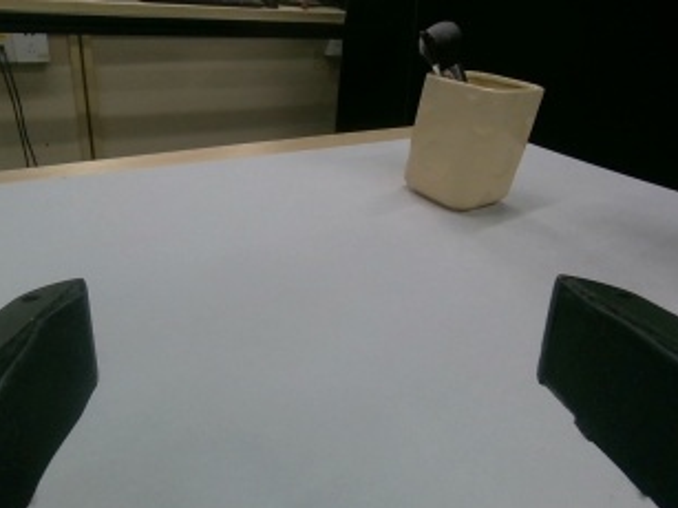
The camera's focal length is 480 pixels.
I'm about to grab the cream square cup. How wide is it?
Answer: 9.9 cm
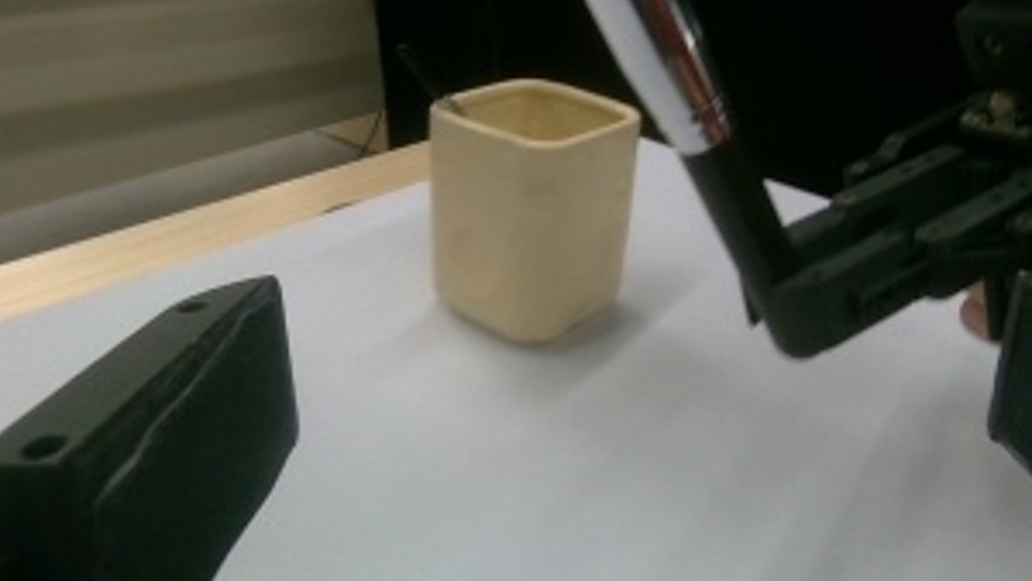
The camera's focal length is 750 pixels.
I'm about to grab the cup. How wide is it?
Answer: 9.5 cm
